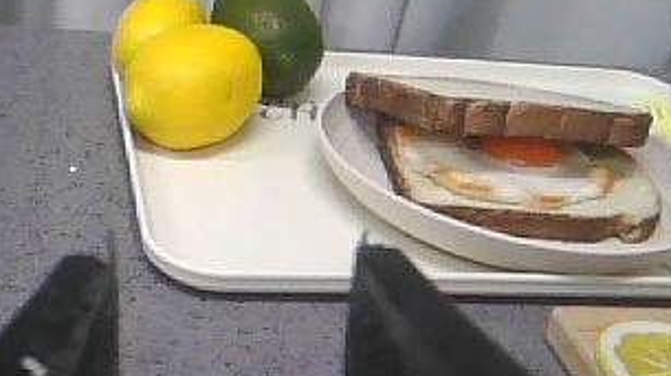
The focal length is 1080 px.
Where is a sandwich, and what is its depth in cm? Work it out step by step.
Position in the image: (507, 159)
Opposite edges: (378, 144), (646, 177)
Span in pixels = √((646 − 378)² + (177 − 144)²) = 270 px
Actual span ≈ 13.7 cm
Distance = focal length × actual span / span in pixels = 1080 × 13.7 / 270 = 54.8 cm
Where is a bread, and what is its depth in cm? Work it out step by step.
Position in the image: (469, 106)
Opposite edges: (349, 101), (650, 121)
Span in pixels = √((650 − 349)² + (121 − 101)²) = 302 px
Actual span ≈ 15.0 cm
Distance = focal length × actual span / span in pixels = 1080 × 15.0 / 302 = 53.6 cm
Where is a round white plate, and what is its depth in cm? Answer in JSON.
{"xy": [346, 128], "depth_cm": 58.8}
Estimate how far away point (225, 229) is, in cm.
49.4
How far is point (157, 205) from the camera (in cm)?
50.8
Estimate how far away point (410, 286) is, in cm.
10.5
